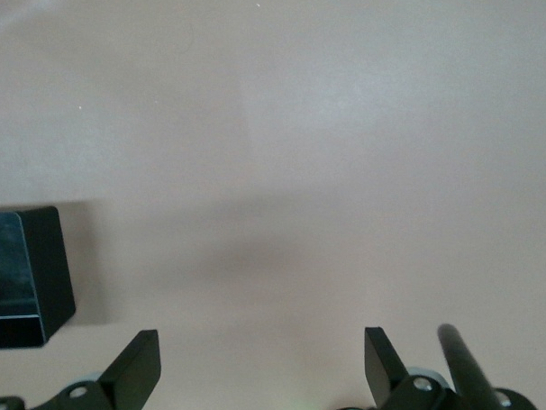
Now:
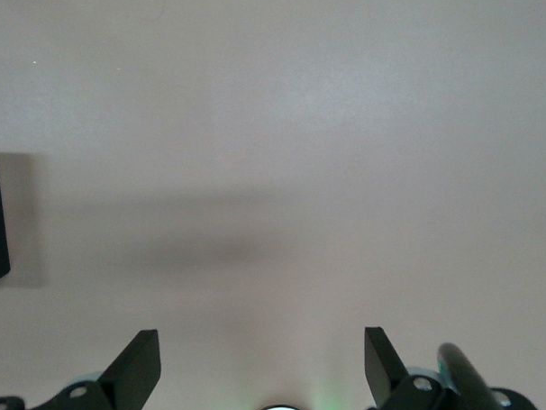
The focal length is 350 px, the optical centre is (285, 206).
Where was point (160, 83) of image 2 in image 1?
[197, 110]
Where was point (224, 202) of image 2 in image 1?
[271, 215]
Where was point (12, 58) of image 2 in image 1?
[60, 107]
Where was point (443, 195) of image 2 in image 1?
[486, 179]
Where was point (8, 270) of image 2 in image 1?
[75, 309]
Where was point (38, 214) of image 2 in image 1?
[97, 248]
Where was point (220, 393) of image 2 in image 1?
[287, 401]
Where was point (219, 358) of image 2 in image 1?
[282, 367]
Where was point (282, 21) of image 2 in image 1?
[306, 34]
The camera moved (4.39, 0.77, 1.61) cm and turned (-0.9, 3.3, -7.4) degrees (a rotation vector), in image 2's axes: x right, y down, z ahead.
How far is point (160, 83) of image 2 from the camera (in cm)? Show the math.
In image 1: (197, 110)
Lens distortion: small
Without the rotation = (197, 110) rotated by (0.9, -3.3, 7.4) degrees = (189, 90)
Parallax in x = 189 - 160 = 29 px
Pixels from centre = 189 - 285 = -96 px
Depth = (focal length * move right - pixels from centre * move ahead) / parallax = (350 * 4.39 - (-96) * 1.61) / 29 = (1536.5 - (-154.56)) / 29 = 1691.06 / 29 = 58.3 cm
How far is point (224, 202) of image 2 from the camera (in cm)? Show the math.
In image 1: (271, 215)
Lens distortion: small
Without the rotation = (271, 215) rotated by (0.9, -3.3, 7.4) degrees = (250, 206)
Parallax in x = 250 - 224 = 26 px
Pixels from centre = 250 - 285 = -35 px
Depth = (focal length * move right - pixels from centre * move ahead) / parallax = (350 * 4.39 - (-35) * 1.61) / 26 = (1536.5 - (-56.35)) / 26 = 1592.85 / 26 = 61.3 cm
